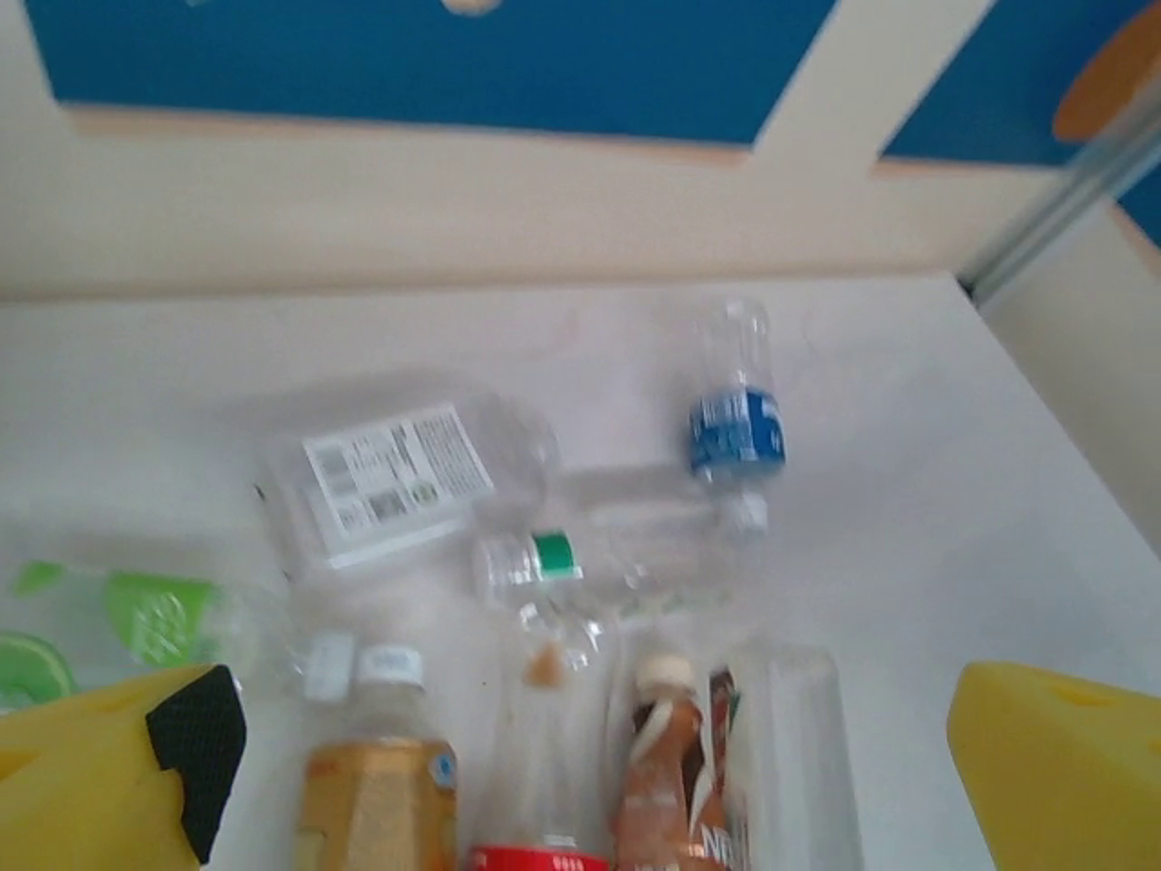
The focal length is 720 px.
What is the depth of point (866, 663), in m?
0.459
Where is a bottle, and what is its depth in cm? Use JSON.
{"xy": [381, 784], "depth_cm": 28.2}
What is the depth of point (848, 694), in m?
0.442
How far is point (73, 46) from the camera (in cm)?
31.8
